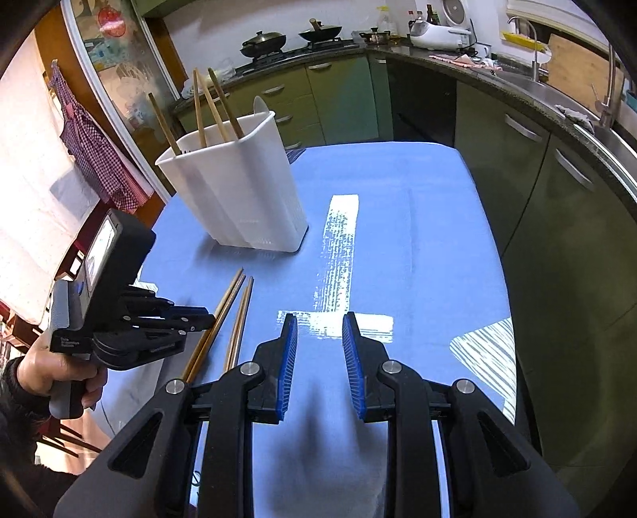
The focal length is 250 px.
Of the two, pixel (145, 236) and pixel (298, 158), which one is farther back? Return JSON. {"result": "pixel (298, 158)"}
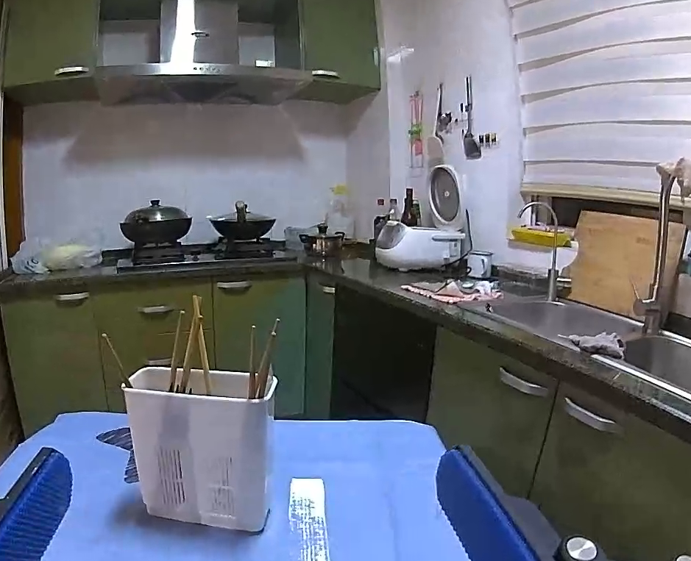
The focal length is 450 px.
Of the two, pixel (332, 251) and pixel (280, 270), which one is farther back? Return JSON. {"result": "pixel (332, 251)"}
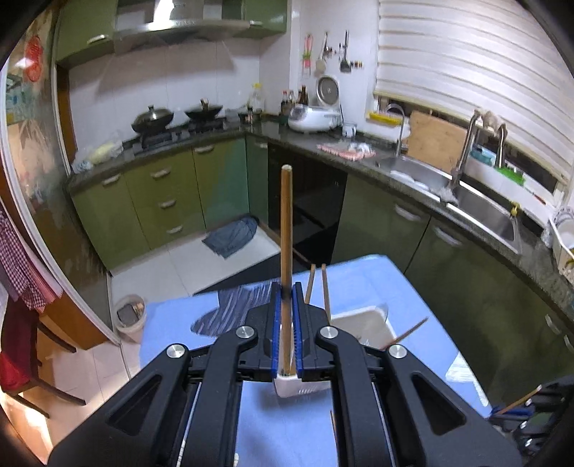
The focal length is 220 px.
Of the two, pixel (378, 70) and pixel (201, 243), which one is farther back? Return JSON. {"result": "pixel (201, 243)"}
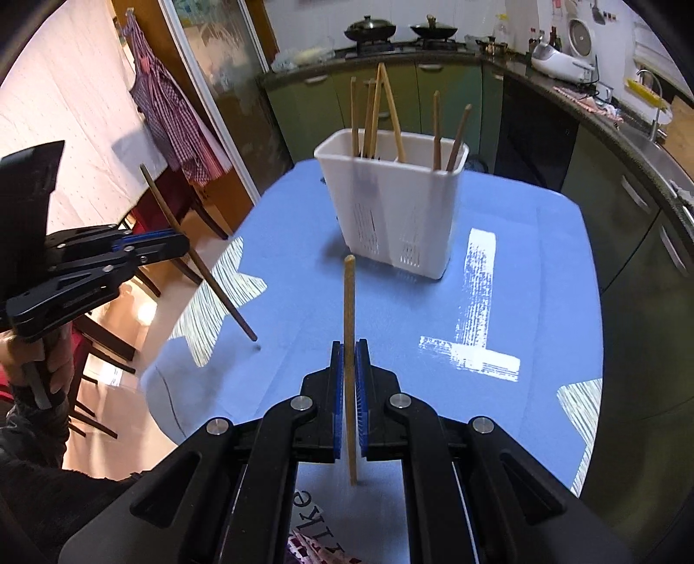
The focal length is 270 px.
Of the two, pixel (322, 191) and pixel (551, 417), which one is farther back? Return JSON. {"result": "pixel (322, 191)"}
